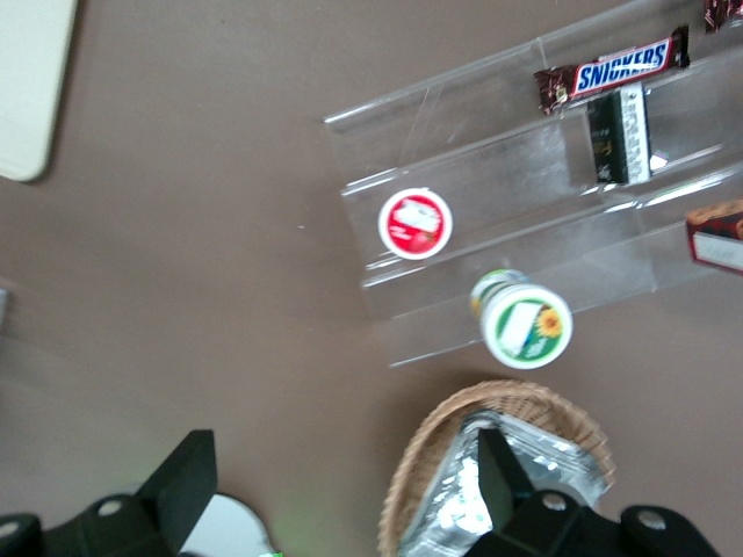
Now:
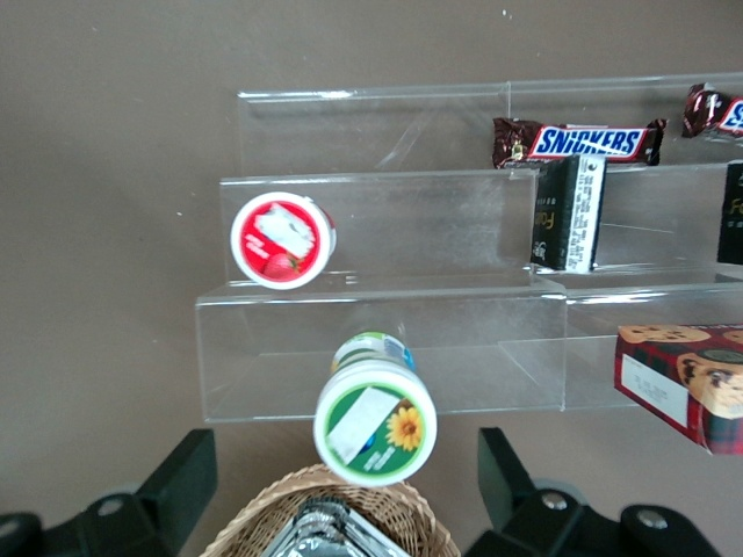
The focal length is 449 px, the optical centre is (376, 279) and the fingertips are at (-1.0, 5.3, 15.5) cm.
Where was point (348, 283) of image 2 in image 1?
[459, 242]
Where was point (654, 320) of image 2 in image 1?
[714, 201]
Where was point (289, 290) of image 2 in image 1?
[431, 257]
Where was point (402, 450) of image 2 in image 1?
[550, 338]
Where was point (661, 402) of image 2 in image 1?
[730, 261]
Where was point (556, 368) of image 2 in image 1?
[642, 259]
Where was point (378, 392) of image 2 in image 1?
[525, 304]
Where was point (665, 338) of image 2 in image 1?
[724, 213]
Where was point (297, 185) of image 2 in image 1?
[400, 178]
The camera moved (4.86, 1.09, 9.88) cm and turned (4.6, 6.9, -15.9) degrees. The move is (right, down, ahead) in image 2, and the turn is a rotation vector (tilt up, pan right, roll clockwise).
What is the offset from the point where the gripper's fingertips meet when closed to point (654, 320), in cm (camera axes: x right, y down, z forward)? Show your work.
In image 1: (714, 201)
Lens distortion: small, but there's too little parallax to triangulate reliably
Depth by eye ≈ 28.1 cm
Right of the camera ≈ 17.6 cm
Down from the camera ≈ 2.6 cm
Offset = (right, down, depth) - fingertips = (17.6, 2.6, 28.1) - (-1.0, 5.3, 15.5) = (18.6, -2.7, 12.6) cm
Would closing now pinch that exact spot? no
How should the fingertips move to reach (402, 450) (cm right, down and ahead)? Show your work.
In image 1: (550, 338)
Lens distortion: small
With the camera's turn undone = (550, 338) rotated by (-4.6, -6.9, 15.9) degrees = (466, 409)
Parallax in x = 466 - 402 = 64 px
Pixels from centre = 466 - 376 = 90 px
Depth = (focal length × move right - pixels from centre × move ahead) / parallax = (449 × 4.86 - 90 × 9.88) / 64 = (2182.14 - 889.2) / 64 = 1292.94 / 64 = 20.2 cm
Right of the camera = (x - centre x) × depth / focal length = (402 - 376) × 20.2 / 449 = 1.2 cm
Down from the camera = (y - centre y) × depth / focal length = (450 - 279) × 20.2 / 449 = 7.7 cm
Offset = (right, down, depth) - fingertips = (1.2, 7.7, 20.2) - (-1.0, 5.3, 15.5) = (2.2, 2.4, 4.7) cm
Would closing now pinch that exact spot? no
